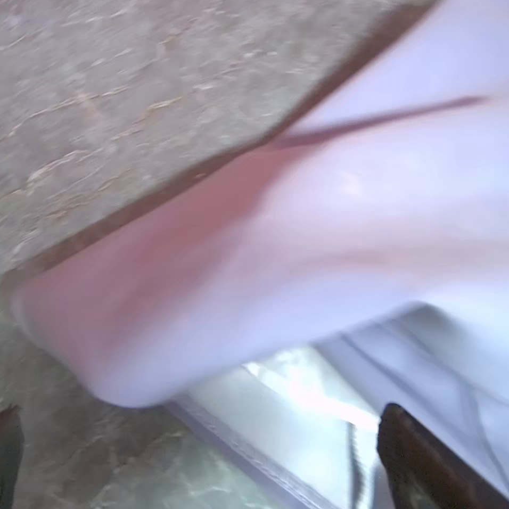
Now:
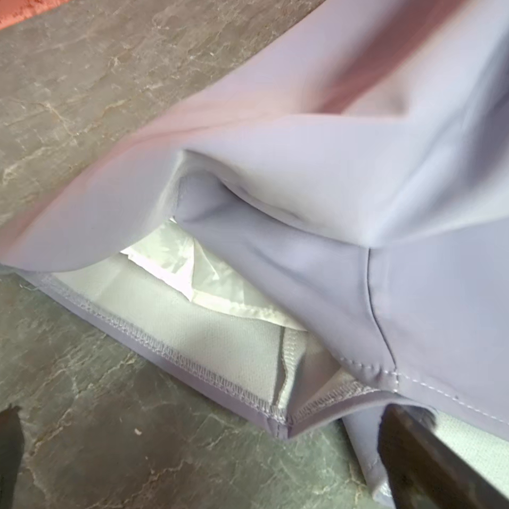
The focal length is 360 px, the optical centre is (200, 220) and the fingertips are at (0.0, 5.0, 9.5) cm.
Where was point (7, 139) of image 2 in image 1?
[33, 135]
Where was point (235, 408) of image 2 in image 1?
out of view
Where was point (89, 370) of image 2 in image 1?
[129, 440]
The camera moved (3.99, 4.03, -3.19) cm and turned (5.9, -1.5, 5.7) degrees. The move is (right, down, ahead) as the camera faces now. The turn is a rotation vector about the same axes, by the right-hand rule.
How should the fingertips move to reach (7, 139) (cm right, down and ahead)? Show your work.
In image 1: (33, 135)
Lens distortion: small
Without the rotation = (33, 135) rotated by (-5.9, 1.5, -5.7) degrees = (41, 190)
Disparity in y = 190 - 139 = 51 px
Pixels from centre = 190 - 220 = -30 px
Depth = (focal length * move down - pixels from centre * move ahead) / disparity = (360 * 4.03 - (-30) * (-3.19)) / 51 = (1450.8 - 95.7) / 51 = 1355.1 / 51 = 26.6 cm
Right of the camera ≈ -14.4 cm
Down from the camera ≈ -5.6 cm
From the fingertips = (right, down, depth) - fingertips = (-14.4, -5.6, 26.6) - (0.0, 5.0, 9.5) = (-14.4, -10.6, 17.1) cm
If I closed now, would that point be between the fingertips? no
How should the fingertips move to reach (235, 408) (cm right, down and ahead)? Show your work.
In image 1: out of view, so can't triangulate
Estimated depth ≈ 16.8 cm
Right of the camera ≈ 1.6 cm
Down from the camera ≈ 8.2 cm
From the fingertips = (right, down, depth) - fingertips = (1.6, 8.2, 16.8) - (0.0, 5.0, 9.5) = (1.6, 3.2, 7.3) cm
If I closed now, would that point be between the fingertips? no
